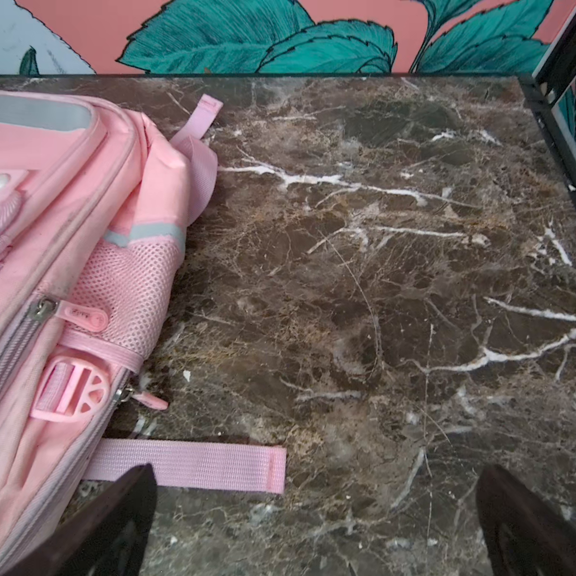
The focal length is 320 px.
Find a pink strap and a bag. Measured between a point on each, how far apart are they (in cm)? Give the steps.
Pink strap: pixel (190, 464), depth ≈ 21.8 cm
Bag: pixel (30, 202), depth ≈ 20.0 cm
Gap across the image ≈ 18.5 cm
Depth gap = 21.8 - 20.0 = 1.8 cm
Straight-line distance = √(gap across the image² + depth gap²) = √(18.5² + 1.8²) = 18.6 cm
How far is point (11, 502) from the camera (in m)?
0.162
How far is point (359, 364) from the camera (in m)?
0.250
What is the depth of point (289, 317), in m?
0.263
